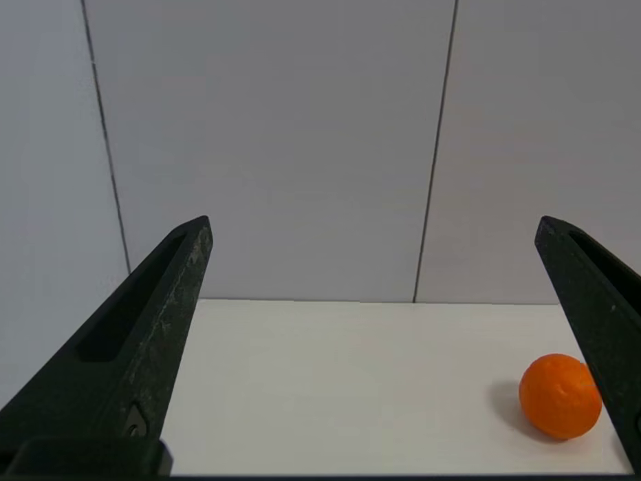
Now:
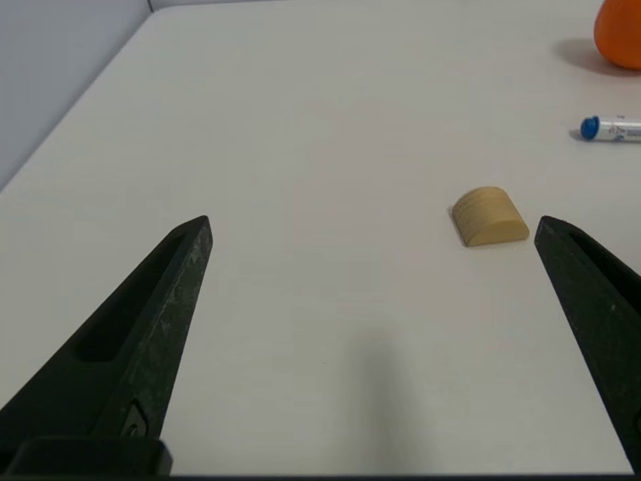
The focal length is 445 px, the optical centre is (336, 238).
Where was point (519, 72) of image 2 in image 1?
[456, 422]
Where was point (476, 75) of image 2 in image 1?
[419, 425]
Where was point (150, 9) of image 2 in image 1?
hidden
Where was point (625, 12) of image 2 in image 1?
[536, 390]
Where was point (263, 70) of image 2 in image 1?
[230, 403]
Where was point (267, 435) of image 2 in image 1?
out of view
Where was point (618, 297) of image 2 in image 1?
on the gripper
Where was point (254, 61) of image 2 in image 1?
[223, 389]
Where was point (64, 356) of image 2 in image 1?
on the gripper
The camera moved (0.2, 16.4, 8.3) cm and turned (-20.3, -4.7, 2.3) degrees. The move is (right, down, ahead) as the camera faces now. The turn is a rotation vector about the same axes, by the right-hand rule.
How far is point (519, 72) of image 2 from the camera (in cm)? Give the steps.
Same point in image 1: (456, 422)
Lens distortion: small
With the camera's turn undone = (456, 422) rotated by (20.3, 4.7, -2.3) degrees = (490, 252)
Disparity in y = 252 − 72 = 180 px
Pixels from centre = 252 − 238 = 14 px
Depth = (focal length × move down − pixels from centre × move ahead) ÷ disparity = (445 × 16.4 − 14 × 8.3) ÷ 180 = (7298 − 116.2) ÷ 180 = 7181.8 ÷ 180 = 39.9 cm
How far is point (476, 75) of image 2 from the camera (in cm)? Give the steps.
Same point in image 1: (419, 425)
Lens distortion: small
With the camera's turn undone = (419, 425) rotated by (20.3, 4.7, -2.3) degrees = (454, 255)
Disparity in y = 255 − 75 = 180 px
Pixels from centre = 255 − 238 = 17 px
Depth = (focal length × move down − pixels from centre × move ahead) ÷ disparity = (445 × 16.4 − 17 × 8.3) ÷ 180 = (7298 − 141.1) ÷ 180 = 7156.9 ÷ 180 = 39.8 cm
